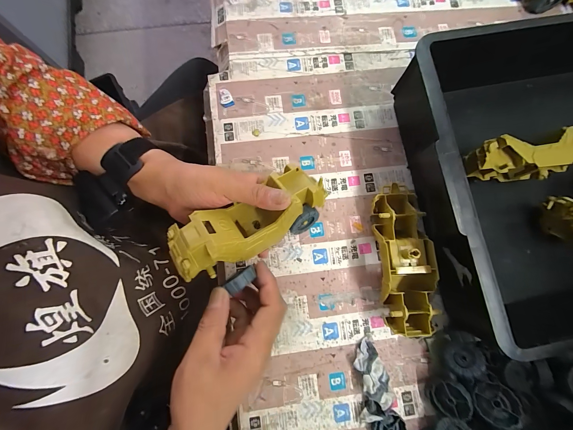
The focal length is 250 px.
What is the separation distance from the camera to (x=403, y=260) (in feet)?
0.965

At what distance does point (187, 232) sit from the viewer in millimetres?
230

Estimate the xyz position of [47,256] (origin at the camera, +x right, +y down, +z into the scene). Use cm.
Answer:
(-17.9, 3.1, 18.9)

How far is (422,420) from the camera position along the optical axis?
1.025 feet

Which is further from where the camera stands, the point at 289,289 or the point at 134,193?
the point at 289,289

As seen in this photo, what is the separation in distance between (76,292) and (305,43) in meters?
0.426

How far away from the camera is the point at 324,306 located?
330 mm

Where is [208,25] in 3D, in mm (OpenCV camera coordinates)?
(-383, -930, 1239)

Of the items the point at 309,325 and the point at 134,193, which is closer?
the point at 134,193

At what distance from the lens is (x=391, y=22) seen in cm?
40.3

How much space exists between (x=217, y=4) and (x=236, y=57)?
0.374ft

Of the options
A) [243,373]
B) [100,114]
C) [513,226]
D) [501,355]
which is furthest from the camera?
[513,226]

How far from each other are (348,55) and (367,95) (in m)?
0.070

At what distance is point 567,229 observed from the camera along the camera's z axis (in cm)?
32.1

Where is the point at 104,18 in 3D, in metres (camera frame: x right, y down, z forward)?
(-0.880, -0.950, 1.218)

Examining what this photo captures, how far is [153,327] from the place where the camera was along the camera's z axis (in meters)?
0.253

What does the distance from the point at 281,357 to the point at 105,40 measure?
163.5 cm

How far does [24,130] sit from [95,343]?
0.655ft

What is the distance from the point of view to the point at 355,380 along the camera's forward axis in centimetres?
31.7

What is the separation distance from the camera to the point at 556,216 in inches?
12.80

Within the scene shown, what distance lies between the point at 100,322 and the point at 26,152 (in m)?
0.169

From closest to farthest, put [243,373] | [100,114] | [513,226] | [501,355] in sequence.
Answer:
[243,373] < [100,114] < [501,355] < [513,226]
